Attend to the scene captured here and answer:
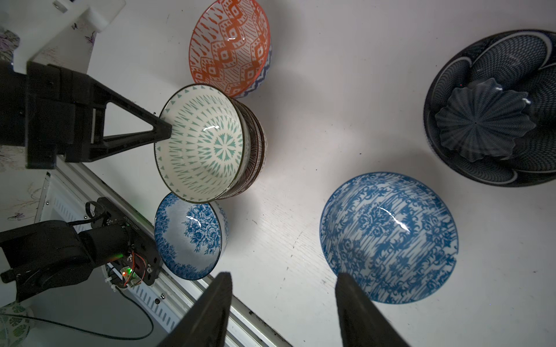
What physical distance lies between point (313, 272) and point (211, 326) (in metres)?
0.22

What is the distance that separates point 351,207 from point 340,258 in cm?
5.5

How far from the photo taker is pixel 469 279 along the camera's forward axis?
0.21 meters

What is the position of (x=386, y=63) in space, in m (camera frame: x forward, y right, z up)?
(0.231, 0.127, 0.120)

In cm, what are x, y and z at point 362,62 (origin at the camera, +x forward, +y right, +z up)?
(23.9, 10.3, 12.5)

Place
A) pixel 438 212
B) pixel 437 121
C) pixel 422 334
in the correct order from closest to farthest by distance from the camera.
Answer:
1. pixel 438 212
2. pixel 437 121
3. pixel 422 334

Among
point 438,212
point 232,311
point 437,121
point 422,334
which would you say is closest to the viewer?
point 438,212

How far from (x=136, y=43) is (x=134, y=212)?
304 millimetres

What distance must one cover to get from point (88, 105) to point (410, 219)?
308mm

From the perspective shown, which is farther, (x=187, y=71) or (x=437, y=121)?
(x=187, y=71)

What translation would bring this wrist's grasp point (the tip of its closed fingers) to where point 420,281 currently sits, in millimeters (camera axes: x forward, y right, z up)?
(88, 132, -46)

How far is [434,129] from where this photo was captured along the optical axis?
185 mm

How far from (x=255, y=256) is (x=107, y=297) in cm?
37.6

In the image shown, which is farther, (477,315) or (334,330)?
(334,330)

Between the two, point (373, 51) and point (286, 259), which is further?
point (286, 259)

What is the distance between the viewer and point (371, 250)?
226mm

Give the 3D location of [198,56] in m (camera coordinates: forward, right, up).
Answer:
(0.263, -0.109, 0.147)

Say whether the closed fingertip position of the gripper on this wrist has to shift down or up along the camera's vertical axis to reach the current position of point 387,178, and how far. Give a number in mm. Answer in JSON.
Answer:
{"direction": "up", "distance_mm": 45}

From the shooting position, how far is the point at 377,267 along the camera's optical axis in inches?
8.49

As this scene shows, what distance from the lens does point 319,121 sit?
0.26m

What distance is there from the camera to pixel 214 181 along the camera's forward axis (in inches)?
9.45

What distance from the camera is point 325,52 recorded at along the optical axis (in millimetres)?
254

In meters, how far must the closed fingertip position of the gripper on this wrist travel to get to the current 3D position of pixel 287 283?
0.21

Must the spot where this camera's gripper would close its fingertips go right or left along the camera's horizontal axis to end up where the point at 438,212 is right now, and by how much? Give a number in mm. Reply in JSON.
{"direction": "right", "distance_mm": 143}

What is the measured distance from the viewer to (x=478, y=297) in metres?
0.21

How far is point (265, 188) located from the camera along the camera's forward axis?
28.6 centimetres

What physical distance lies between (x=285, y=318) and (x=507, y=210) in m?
0.28
